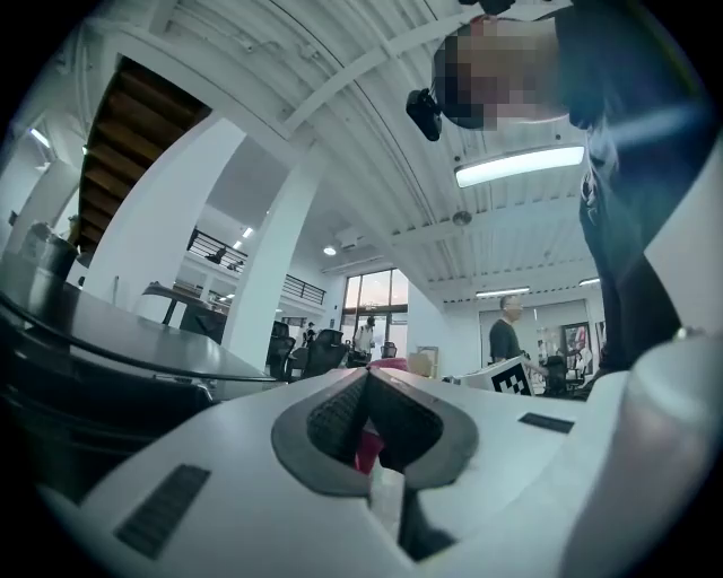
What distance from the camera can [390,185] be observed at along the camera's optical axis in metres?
1.777

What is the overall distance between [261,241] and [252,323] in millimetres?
482

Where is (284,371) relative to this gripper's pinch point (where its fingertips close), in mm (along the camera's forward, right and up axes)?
(1760, -1016, -1034)

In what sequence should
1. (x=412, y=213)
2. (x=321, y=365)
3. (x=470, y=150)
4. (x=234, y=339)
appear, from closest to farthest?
(x=234, y=339) → (x=470, y=150) → (x=321, y=365) → (x=412, y=213)

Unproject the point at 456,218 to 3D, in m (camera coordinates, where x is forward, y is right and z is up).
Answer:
(1.586, 0.955, 0.694)

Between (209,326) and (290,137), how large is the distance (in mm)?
1629

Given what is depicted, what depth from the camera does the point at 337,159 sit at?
1.508m

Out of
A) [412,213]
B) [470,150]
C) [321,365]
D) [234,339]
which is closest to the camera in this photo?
[234,339]

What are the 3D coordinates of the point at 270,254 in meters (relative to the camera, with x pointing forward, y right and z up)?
(0.946, -0.572, 0.184)

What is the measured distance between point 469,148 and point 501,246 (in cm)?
190.3

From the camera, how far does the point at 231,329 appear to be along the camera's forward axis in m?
0.749

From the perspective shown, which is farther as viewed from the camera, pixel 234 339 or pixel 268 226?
pixel 268 226

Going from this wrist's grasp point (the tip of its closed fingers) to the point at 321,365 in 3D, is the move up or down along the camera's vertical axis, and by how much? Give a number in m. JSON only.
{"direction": "down", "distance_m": 0.883}

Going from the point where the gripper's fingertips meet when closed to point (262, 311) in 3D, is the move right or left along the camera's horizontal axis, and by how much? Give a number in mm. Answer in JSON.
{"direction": "left", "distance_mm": 585}

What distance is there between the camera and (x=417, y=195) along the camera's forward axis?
1853 mm

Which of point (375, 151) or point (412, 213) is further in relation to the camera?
point (412, 213)

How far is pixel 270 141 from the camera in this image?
1.083m

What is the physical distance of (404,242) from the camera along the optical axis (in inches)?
98.10

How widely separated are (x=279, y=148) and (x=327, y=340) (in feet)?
6.513

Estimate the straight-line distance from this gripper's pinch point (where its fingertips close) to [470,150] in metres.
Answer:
1.979

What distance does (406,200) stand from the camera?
76.53 inches

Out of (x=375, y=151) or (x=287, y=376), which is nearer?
(x=375, y=151)

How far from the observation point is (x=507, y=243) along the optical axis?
2.288 metres

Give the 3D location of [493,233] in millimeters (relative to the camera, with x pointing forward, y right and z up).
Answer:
(2158, 1924, 781)

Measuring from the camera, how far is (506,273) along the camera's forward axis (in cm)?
307.3

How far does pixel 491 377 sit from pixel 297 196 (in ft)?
4.638

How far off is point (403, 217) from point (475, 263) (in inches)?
74.59
